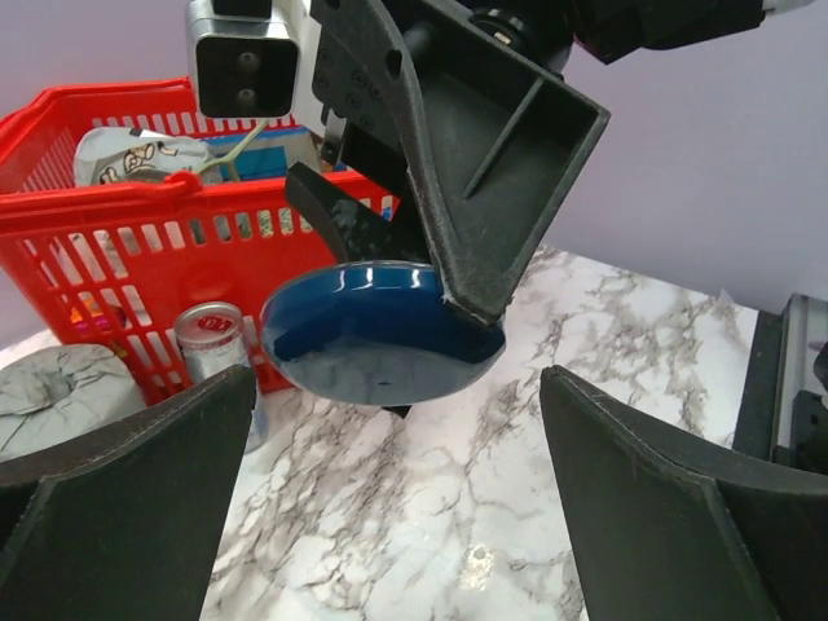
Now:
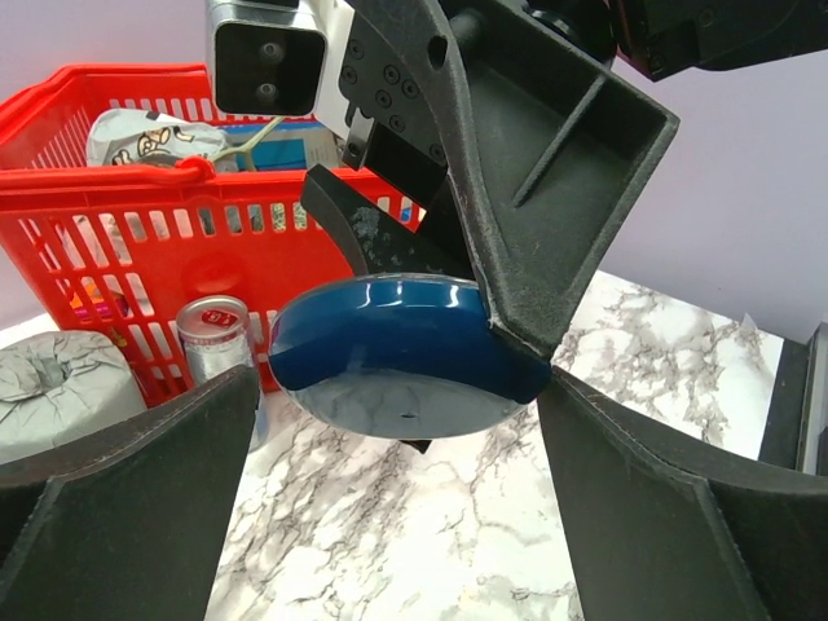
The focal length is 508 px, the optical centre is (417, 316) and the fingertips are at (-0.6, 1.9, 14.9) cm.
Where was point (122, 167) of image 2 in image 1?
[112, 185]
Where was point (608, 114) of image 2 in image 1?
[548, 111]
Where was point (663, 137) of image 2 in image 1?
[594, 131]
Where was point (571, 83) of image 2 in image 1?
[515, 84]
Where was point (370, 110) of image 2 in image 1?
[342, 111]
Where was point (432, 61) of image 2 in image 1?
[390, 72]
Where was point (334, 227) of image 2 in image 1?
[316, 219]
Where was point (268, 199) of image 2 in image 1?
[254, 207]
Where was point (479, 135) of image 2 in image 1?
[433, 136]
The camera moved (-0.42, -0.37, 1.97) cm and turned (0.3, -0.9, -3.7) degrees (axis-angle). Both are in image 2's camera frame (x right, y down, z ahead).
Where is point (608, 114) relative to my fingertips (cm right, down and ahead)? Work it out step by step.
Same point in image 1: (548, 111)
Lens distortion: small
Without the rotation = (548, 111) rotated by (-0.3, 0.9, 3.7) degrees = (569, 122)
Parallax in x = 569 - 608 = -39 px
Pixels from centre = 569 - 417 = 152 px
Depth = (focal length · move right - pixels from centre · move ahead) / parallax = (508 · (-0.42) - 152 · 1.97) / (-39) = (-213.36 - 299.44) / (-39) = -512.8 / (-39) = 13.1 cm
Right of the camera = (x - centre x) · depth / focal length = (608 - 417) · 13.1 / 508 = 4.9 cm
Down from the camera = (y - centre y) · depth / focal length = (114 - 316) · 13.1 / 508 = -5.2 cm
From the fingertips = (right, down, depth) - fingertips = (4.9, -5.2, 13.1) - (-0.6, 1.9, 14.9) = (5.5, -7.1, -1.8) cm
Between the fingers? no
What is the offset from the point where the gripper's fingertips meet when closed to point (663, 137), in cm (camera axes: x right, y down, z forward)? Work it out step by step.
Same point in image 1: (594, 131)
Lens distortion: small
Without the rotation = (594, 131) rotated by (-0.3, 0.9, 3.7) degrees = (614, 145)
Parallax in x = 614 - 663 = -49 px
Pixels from centre = 614 - 417 = 197 px
Depth = (focal length · move right - pixels from centre · move ahead) / parallax = (508 · (-0.42) - 197 · 1.97) / (-49) = (-213.36 - 388.09) / (-49) = -601.45 / (-49) = 12.3 cm
Right of the camera = (x - centre x) · depth / focal length = (663 - 417) · 12.3 / 508 = 6.0 cm
Down from the camera = (y - centre y) · depth / focal length = (137 - 316) · 12.3 / 508 = -4.3 cm
From the fingertips = (right, down, depth) - fingertips = (6.0, -4.3, 12.3) - (-0.6, 1.9, 14.9) = (6.6, -6.2, -2.6) cm
Between the fingers? no
